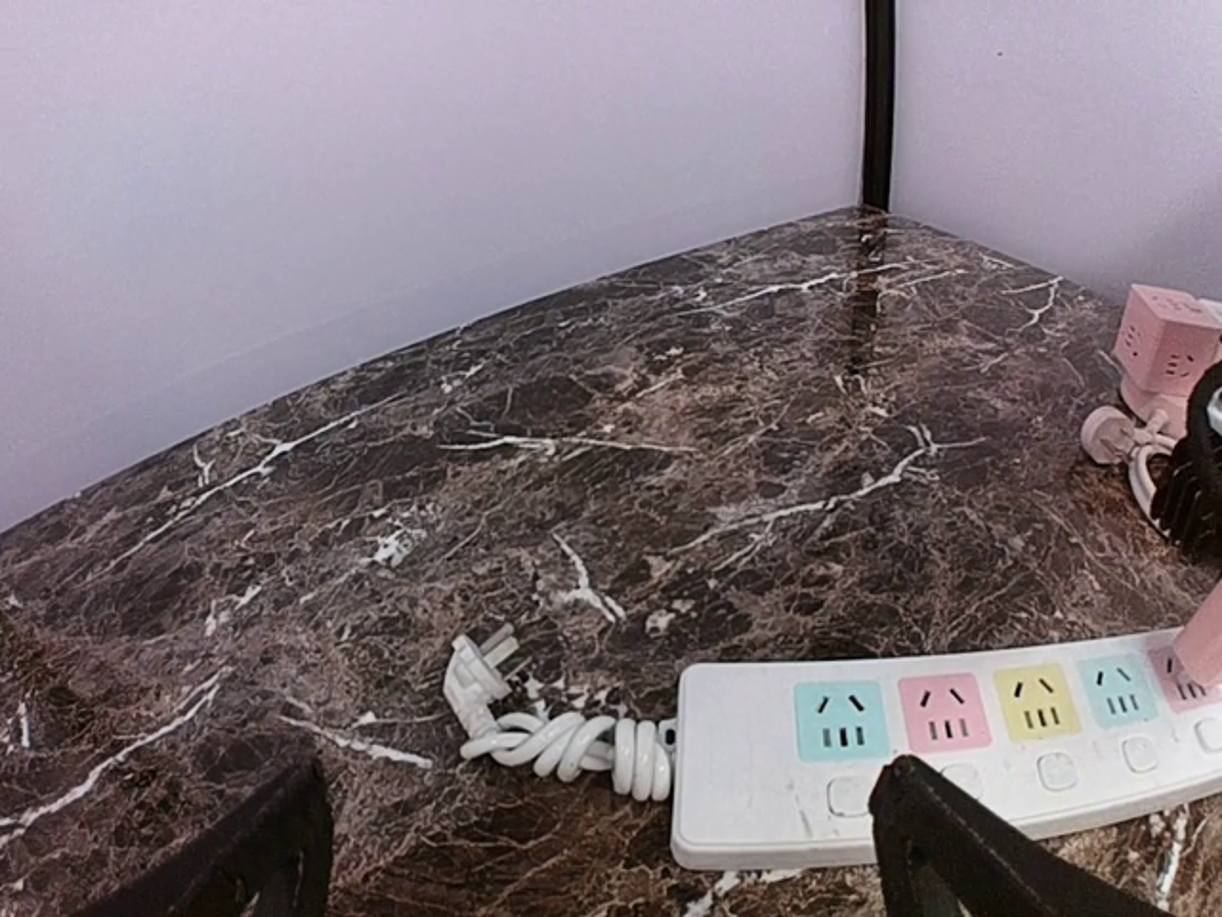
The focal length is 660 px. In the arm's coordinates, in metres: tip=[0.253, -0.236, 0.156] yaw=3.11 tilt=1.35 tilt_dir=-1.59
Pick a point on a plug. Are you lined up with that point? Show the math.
Plug: pixel (472, 682)
Where the gripper would land, going straight down: below the image
Offset right in the image ≈ -0.066 m
Offset up in the image ≈ 0.111 m
Image right, in the arm's axes = (cos(yaw), sin(yaw)) = (cos(3.11), sin(3.11)) = (-1.000, 0.032)
Image up, in the arm's axes = (-sin(yaw), cos(yaw)) = (-0.032, -1.000)
Move = offset right × image right + offset up × image up = -0.066 × (-1.000, 0.032) + 0.111 × (-0.032, -1.000) = (0.062, -0.113) m
Target = tip + move = (0.253, -0.236) + (0.062, -0.113) = (0.315, -0.349) m
Distance to move = √(0.062² + (-0.113)²) = 0.129 m
Lined up (within 0.02 m)? 0.129 ≥ 0.02, so no
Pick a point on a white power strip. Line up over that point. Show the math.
White power strip: pixel (1072, 736)
Where the gripper would land, going straight down: below the image
Offset right in the image ≈ 0.171 m
Offset up in the image ≈ 0.046 m
Image right, in the arm's axes = (cos(yaw), sin(yaw)) = (cos(3.11), sin(3.11)) = (-1.000, 0.032)
Image up, in the arm's axes = (-sin(yaw), cos(yaw)) = (-0.032, -1.000)
Move = offset right × image right + offset up × image up = 0.171 × (-1.000, 0.032) + 0.046 × (-0.032, -1.000) = (-0.172, -0.041) m
Target = tip + move = (0.253, -0.236) + (-0.172, -0.041) = (0.081, -0.277) m
Distance to move = √((-0.172)² + (-0.041)²) = 0.177 m
Lined up already (within 0.02 m)? 0.177 ≥ 0.02, so no
